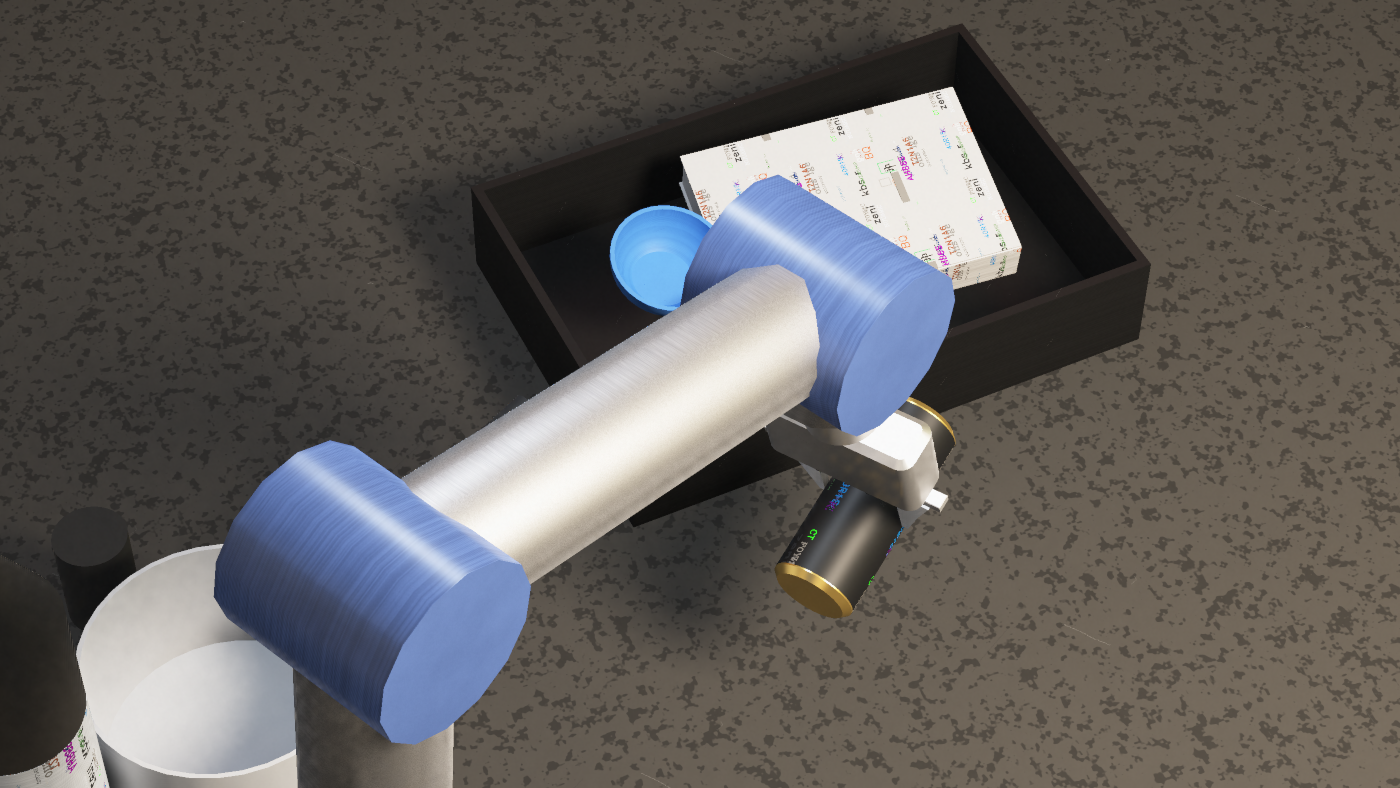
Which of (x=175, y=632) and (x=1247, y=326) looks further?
(x=1247, y=326)

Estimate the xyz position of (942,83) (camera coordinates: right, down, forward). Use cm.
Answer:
(17.5, -22.4, 226.4)

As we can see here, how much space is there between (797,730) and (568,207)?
444 millimetres

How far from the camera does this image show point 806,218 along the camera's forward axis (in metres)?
1.648

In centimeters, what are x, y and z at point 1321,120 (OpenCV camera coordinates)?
(45.2, -19.9, 228.1)

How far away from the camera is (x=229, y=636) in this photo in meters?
1.964

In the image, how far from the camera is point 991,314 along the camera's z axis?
2.055 meters

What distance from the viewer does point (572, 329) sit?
2.142m

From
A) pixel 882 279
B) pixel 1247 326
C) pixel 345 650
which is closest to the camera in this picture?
pixel 345 650

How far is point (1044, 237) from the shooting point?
2.200m

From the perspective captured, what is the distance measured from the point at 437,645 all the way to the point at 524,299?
27.63 inches

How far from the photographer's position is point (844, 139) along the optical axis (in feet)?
7.062

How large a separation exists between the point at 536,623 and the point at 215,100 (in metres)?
0.535

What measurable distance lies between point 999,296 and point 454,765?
525 mm

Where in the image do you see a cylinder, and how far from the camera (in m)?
(91, 558), 1.926 m

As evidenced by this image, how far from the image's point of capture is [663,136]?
2.170 meters

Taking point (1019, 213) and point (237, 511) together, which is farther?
point (1019, 213)

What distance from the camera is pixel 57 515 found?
2.038 m
